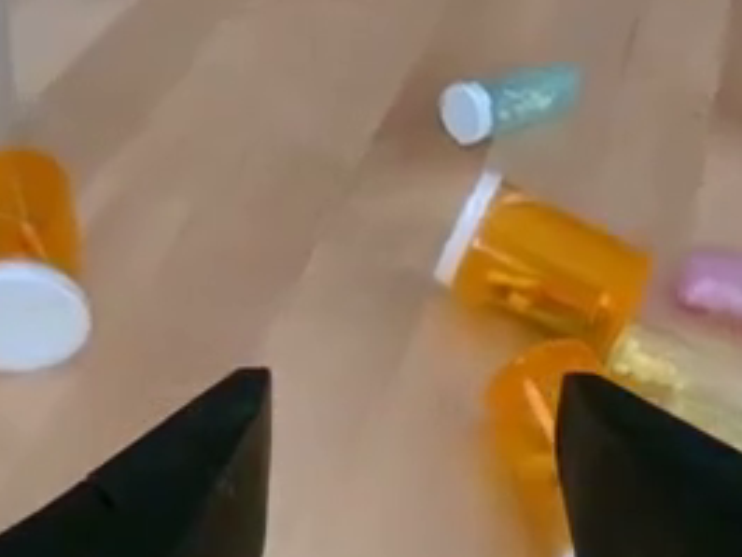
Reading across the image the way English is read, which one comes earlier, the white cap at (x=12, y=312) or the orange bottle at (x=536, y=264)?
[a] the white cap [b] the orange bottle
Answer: a
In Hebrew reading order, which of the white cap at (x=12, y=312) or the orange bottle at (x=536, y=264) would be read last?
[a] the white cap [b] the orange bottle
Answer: a
